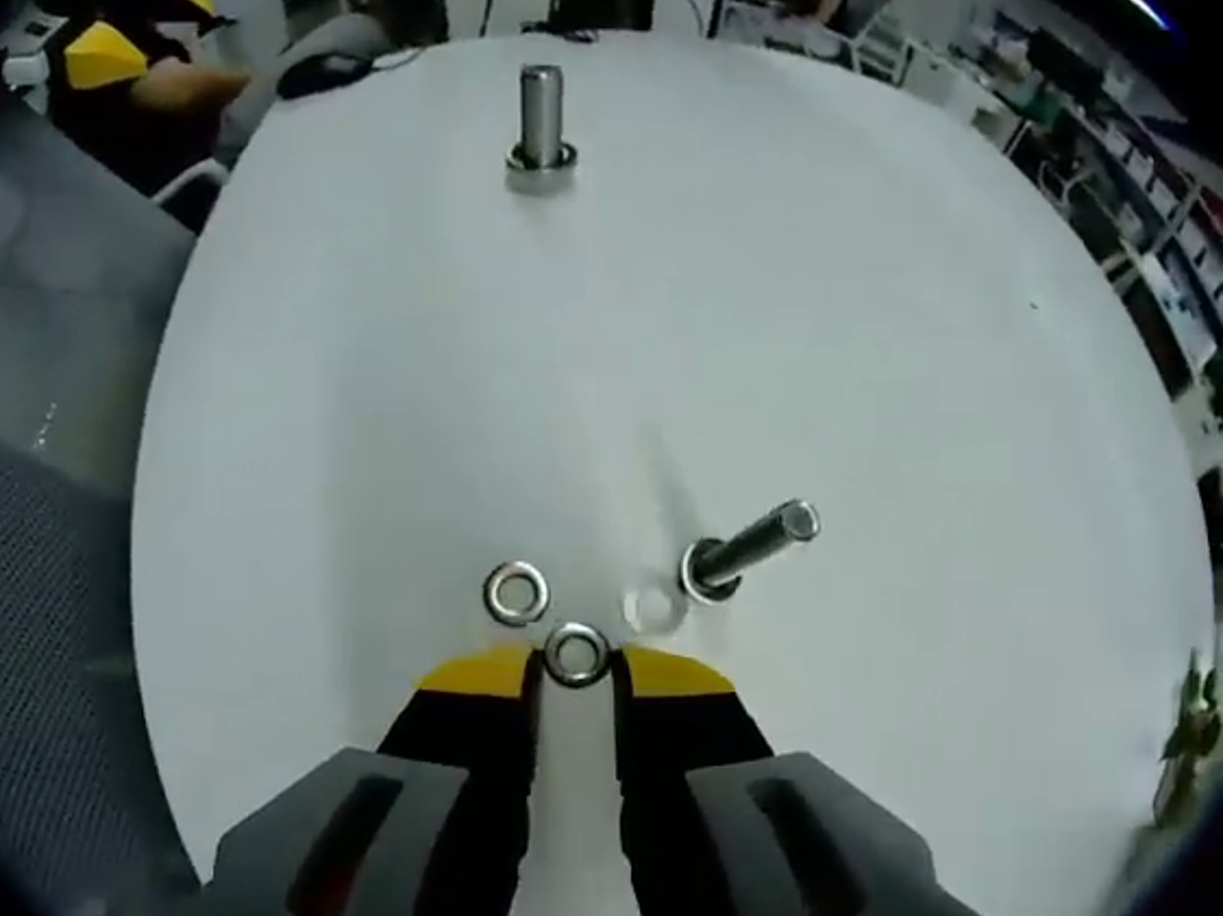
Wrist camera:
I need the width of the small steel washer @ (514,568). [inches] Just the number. 0.7
